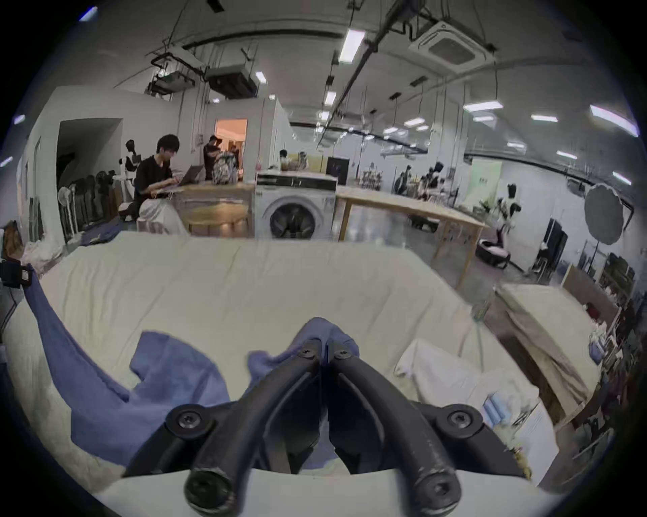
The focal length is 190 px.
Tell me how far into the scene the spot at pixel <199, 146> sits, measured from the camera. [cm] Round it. 457 cm
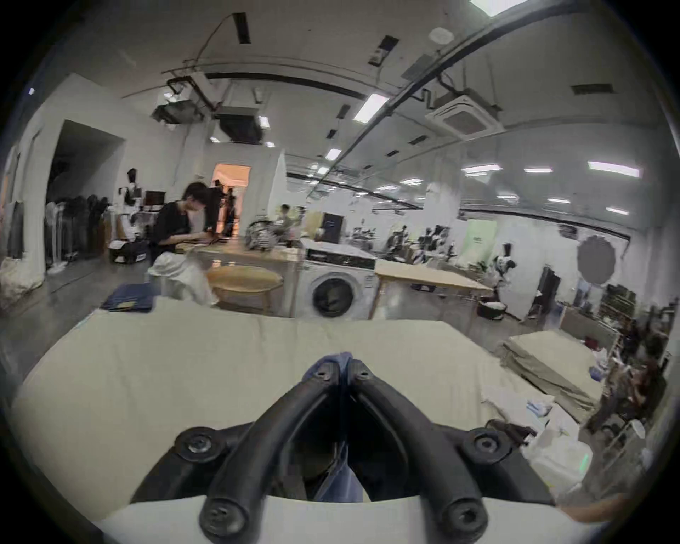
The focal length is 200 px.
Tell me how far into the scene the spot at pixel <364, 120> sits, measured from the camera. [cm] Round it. 358 cm
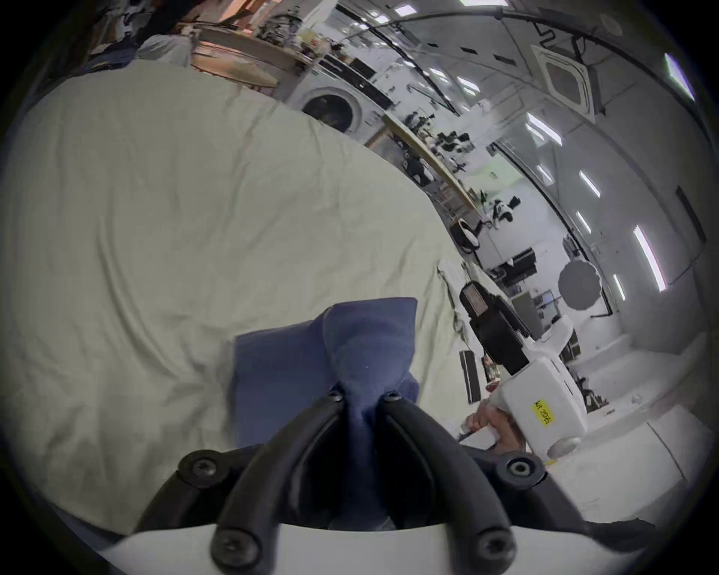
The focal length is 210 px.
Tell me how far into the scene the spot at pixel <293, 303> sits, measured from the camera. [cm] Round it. 29 cm
